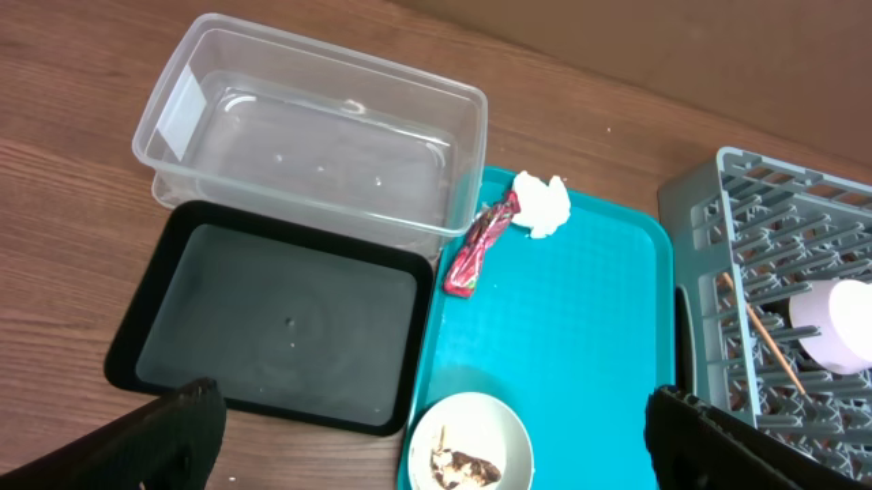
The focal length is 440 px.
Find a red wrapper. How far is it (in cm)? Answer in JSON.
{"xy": [488, 226], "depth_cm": 51.1}
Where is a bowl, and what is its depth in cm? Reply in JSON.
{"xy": [470, 421], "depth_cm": 44.5}
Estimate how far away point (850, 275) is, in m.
0.614
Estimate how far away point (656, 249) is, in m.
0.595
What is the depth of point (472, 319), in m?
0.504
